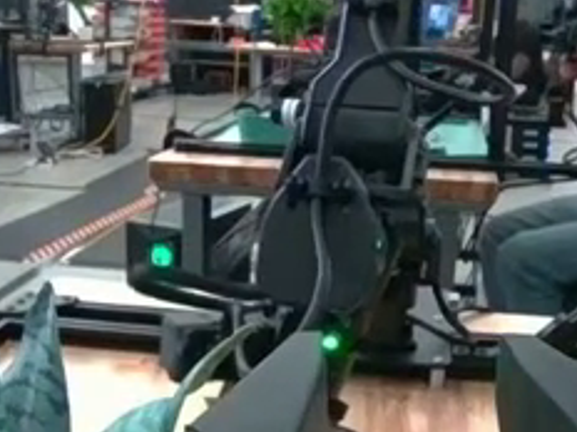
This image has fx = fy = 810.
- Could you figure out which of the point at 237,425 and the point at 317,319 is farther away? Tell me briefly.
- Probably the point at 317,319.
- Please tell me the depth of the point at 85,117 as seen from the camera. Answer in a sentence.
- That's 5.61 metres.
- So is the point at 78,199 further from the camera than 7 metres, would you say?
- No
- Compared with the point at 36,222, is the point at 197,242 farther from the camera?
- No
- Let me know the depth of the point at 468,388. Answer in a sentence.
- I'd say 0.71 metres.
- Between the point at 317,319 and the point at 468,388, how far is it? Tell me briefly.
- ~0.31 metres
